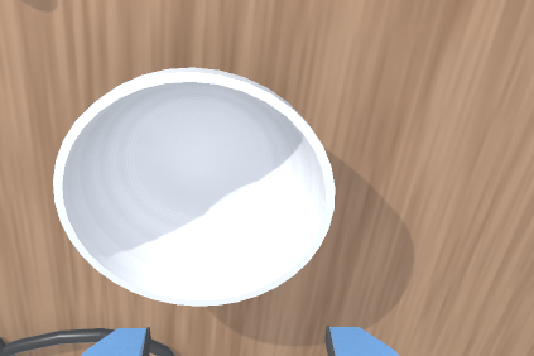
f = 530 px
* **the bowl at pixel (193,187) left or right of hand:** left
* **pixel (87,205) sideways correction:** 5.3 centimetres left
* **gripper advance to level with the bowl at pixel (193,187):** 6.9 centimetres
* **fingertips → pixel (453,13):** 12.2 centimetres
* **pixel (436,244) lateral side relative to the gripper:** right
